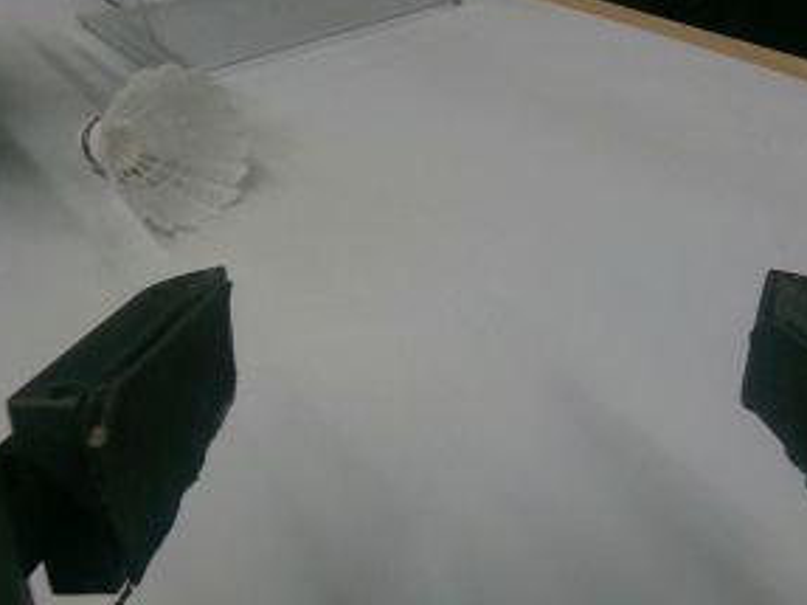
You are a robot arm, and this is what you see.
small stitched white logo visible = NO
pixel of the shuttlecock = (170, 142)
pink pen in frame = NO
